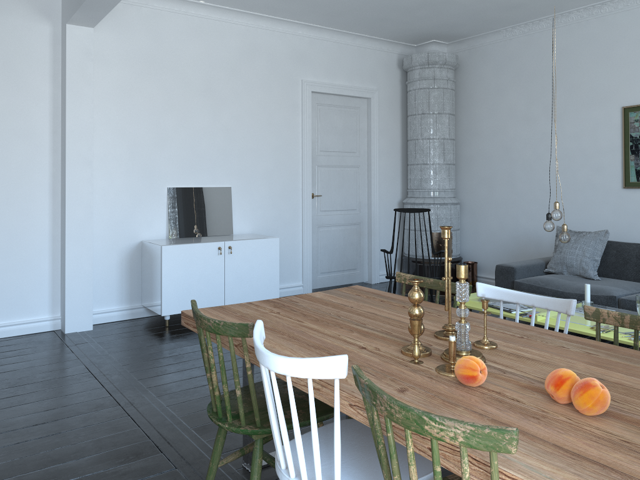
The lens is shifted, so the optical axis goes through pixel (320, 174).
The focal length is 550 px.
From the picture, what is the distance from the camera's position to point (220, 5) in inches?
222

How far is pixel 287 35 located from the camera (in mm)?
6276

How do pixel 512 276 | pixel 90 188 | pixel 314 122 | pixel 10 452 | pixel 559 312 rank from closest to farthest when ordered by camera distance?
pixel 559 312 → pixel 10 452 → pixel 90 188 → pixel 512 276 → pixel 314 122

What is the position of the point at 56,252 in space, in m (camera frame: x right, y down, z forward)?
(-2.31, 0.68, 4.83)

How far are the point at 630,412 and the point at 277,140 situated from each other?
5070 millimetres

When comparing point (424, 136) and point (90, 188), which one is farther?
point (424, 136)

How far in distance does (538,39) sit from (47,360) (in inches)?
227

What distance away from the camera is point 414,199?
6.92m

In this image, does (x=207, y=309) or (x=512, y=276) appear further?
(x=512, y=276)

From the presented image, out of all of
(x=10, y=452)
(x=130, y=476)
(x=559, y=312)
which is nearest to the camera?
(x=559, y=312)

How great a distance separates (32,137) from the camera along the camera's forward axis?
474 cm

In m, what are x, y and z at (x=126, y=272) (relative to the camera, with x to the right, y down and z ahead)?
(-1.82, 0.93, 5.19)

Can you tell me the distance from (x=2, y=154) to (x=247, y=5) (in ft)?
8.81

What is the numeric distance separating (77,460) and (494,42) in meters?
6.06

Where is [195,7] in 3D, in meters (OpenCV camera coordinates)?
(-1.26, -1.70, 5.59)

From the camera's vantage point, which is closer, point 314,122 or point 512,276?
point 512,276

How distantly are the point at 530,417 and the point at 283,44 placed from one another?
5.40 m

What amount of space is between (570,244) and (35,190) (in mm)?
4899

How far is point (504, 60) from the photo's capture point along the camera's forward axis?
6.62 m

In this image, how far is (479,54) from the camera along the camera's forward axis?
6.92 metres

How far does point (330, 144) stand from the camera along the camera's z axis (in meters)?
6.68

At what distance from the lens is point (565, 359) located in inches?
69.7

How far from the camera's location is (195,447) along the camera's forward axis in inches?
105
